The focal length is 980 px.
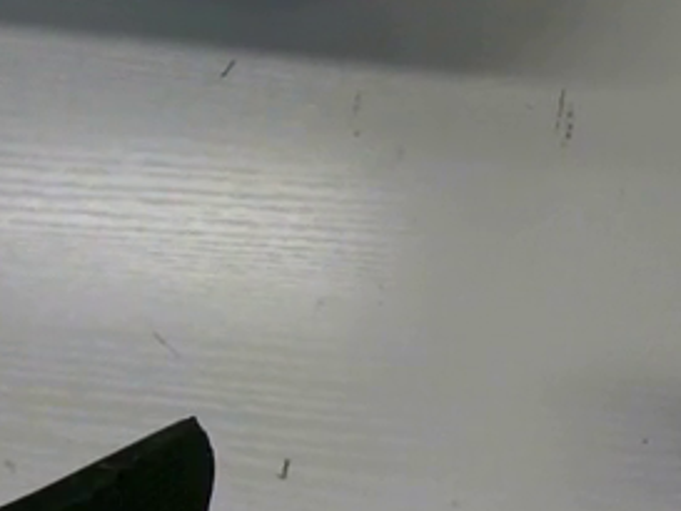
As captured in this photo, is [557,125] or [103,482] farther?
[557,125]

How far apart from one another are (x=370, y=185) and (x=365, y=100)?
2.9cm

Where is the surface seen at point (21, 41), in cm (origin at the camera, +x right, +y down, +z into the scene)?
(-10.9, -7.4, 37.4)

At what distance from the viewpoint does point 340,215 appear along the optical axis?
1.141ft

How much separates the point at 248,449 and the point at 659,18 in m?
0.21

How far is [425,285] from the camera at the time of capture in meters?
0.34

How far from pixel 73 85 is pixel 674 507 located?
0.26 metres

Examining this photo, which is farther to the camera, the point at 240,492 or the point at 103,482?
the point at 240,492

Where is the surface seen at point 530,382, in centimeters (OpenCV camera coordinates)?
(6.5, 4.4, 33.2)

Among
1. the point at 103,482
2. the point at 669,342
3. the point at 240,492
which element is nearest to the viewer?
the point at 103,482

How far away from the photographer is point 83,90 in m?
0.37

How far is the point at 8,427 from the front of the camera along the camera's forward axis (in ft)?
1.22

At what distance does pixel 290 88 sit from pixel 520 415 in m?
0.14

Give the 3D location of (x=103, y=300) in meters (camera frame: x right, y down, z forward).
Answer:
(-0.081, 0.016, 0.366)

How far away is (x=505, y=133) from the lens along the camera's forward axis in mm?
335

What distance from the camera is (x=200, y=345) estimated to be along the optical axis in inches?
14.09

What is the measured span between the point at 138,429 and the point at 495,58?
18.1 cm

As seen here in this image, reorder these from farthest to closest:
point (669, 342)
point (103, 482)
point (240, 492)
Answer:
point (240, 492)
point (669, 342)
point (103, 482)

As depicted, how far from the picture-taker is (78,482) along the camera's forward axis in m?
0.12

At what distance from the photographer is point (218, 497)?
1.168 ft

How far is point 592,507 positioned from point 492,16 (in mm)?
173

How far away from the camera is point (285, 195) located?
1.155 ft
